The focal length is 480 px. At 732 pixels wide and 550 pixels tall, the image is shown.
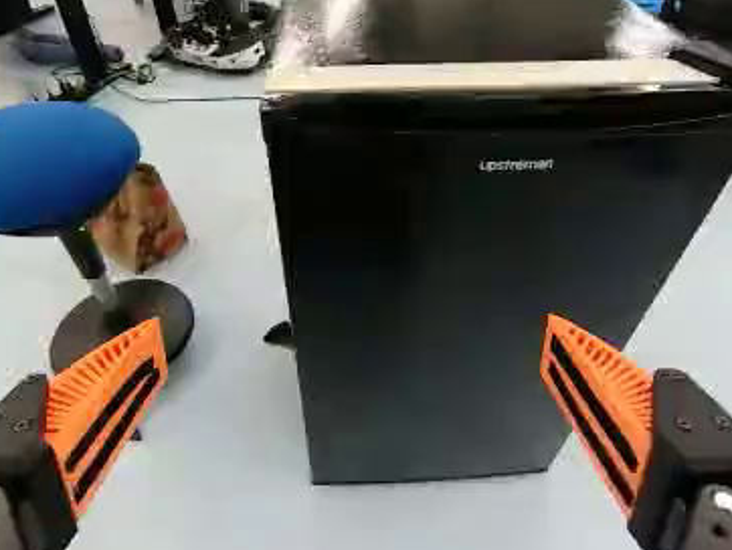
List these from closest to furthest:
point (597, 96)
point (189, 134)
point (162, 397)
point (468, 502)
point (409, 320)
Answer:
point (597, 96)
point (409, 320)
point (468, 502)
point (162, 397)
point (189, 134)

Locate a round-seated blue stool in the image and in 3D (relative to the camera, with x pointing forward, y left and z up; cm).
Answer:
(31,168), at (67.7, 49.2, 15.6)

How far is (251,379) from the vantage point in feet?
3.596

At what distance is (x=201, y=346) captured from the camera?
3.781ft

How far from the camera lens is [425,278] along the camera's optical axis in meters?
0.549

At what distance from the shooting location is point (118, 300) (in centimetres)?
107.8

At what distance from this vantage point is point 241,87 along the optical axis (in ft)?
6.885

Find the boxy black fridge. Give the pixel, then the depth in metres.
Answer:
(472, 278), 0.554 metres

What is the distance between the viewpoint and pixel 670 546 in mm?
120

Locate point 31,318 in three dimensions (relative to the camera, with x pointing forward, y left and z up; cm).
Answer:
(119.2, 83.8, -10.7)

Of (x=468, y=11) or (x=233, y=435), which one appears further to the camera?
(x=233, y=435)

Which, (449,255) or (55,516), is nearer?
(55,516)

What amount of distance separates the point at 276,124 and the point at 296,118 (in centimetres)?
1.8

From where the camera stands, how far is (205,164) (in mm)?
1671

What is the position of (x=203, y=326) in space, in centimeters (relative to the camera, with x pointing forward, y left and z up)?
(119.4, 40.1, -12.4)

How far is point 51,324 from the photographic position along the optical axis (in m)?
1.181

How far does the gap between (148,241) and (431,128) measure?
1.063 metres

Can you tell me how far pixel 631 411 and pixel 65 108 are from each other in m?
0.912

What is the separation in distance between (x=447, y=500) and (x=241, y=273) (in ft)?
2.445

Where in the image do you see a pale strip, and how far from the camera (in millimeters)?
(492, 75), 436 millimeters
